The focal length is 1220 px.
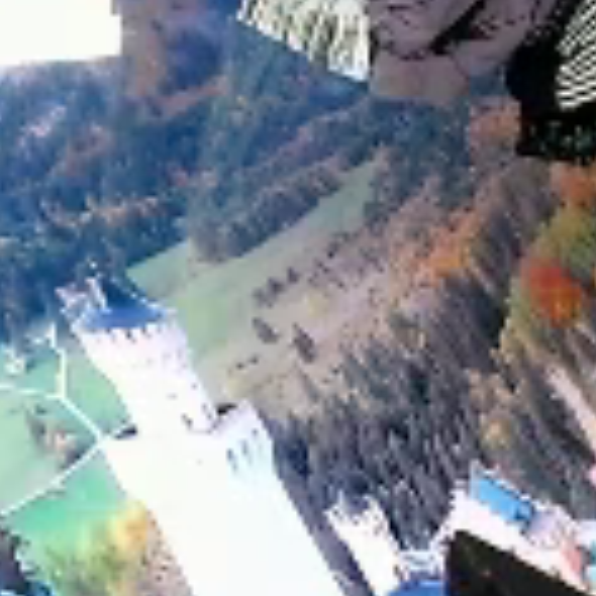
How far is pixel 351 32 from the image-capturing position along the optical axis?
0.92m

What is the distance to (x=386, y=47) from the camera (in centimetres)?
92.5

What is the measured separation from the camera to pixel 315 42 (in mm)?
937

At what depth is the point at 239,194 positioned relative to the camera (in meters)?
0.79

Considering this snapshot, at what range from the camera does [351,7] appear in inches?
35.69

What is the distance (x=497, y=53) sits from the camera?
947mm

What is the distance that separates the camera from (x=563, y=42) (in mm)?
912

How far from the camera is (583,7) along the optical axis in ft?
2.94

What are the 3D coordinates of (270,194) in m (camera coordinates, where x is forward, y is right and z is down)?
(0.799, -0.018, -0.068)

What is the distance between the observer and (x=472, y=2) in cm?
90.5

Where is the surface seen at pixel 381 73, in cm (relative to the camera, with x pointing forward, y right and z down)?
(93.6, 6.2, -17.0)
